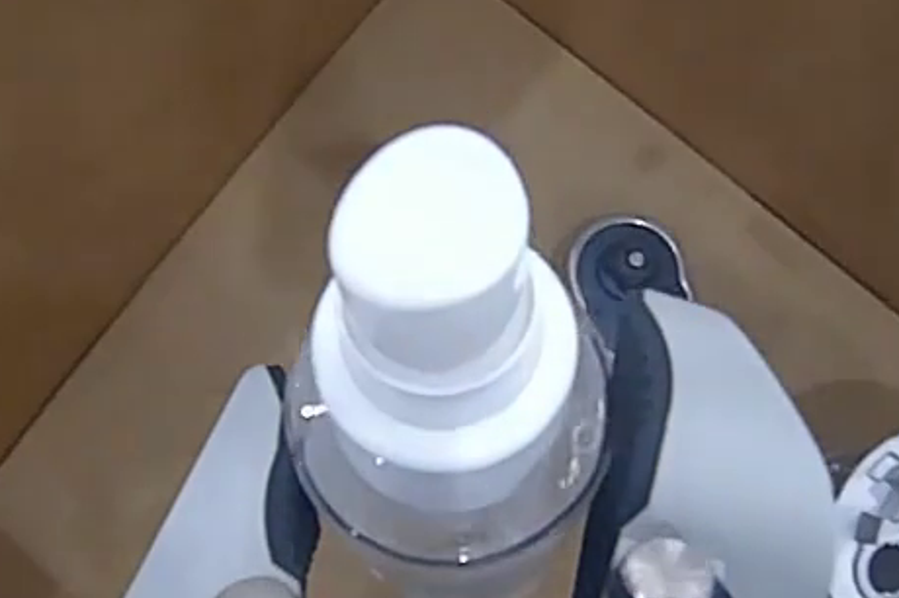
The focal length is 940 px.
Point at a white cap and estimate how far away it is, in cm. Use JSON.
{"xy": [444, 335], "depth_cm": 7.7}
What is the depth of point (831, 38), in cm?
16.8
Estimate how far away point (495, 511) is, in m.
0.10
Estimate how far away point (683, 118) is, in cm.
24.3
